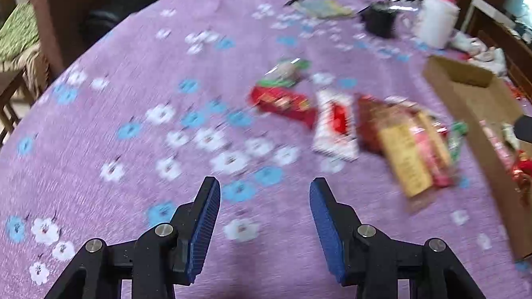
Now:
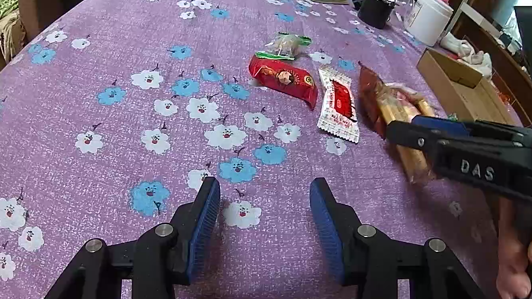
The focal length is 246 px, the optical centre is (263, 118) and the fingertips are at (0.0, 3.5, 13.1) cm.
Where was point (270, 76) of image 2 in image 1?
[270, 104]
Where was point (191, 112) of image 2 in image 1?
[199, 142]
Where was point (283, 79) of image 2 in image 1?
[281, 105]
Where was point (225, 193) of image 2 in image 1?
[227, 210]
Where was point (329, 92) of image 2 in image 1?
[327, 112]
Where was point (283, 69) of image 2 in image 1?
[282, 95]
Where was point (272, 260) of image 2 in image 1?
[268, 268]
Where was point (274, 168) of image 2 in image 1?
[273, 188]
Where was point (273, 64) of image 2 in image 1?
[273, 92]
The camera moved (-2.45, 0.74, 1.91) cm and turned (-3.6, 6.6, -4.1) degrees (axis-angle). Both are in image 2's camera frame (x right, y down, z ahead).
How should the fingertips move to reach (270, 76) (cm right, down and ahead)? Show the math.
In image 1: (270, 104)
Lens distortion: small
Corrected for the turn = (270, 104) rotated by (3.6, -6.6, 4.1) degrees = (243, 88)
Shift in x = 243 - 270 = -27 px
Pixels from centre = 243 - 263 = -20 px
Depth = (focal length * move right - pixels from centre * move ahead) / shift = (246 * (-2.45) - (-20) * 1.91) / (-27) = (-602.7 - (-38.2)) / (-27) = -564.5 / (-27) = 20.9 cm
Right of the camera = (x - centre x) * depth / focal length = (270 - 263) * 20.9 / 246 = 0.6 cm
Down from the camera = (y - centre y) * depth / focal length = (76 - 118) * 20.9 / 246 = -3.6 cm
Offset = (right, down, depth) - fingertips = (0.6, -3.6, 20.9) - (0.0, 3.5, 13.1) = (0.6, -7.1, 7.8) cm
Between the fingers? no
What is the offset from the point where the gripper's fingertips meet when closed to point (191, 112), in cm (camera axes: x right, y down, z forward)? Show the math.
In image 1: (199, 142)
Lens distortion: small
Corrected for the turn = (199, 142) rotated by (3.6, -6.6, 4.1) degrees = (167, 121)
Shift in x = 167 - 191 = -24 px
Pixels from centre = 167 - 263 = -96 px
Depth = (focal length * move right - pixels from centre * move ahead) / shift = (246 * (-2.45) - (-96) * 1.91) / (-24) = (-602.7 - (-183.36)) / (-24) = -419.34 / (-24) = 17.5 cm
Right of the camera ≈ -5.3 cm
Down from the camera ≈ -0.4 cm
Offset = (right, down, depth) - fingertips = (-5.3, -0.4, 17.5) - (0.0, 3.5, 13.1) = (-5.3, -3.9, 4.4) cm
Between the fingers? no
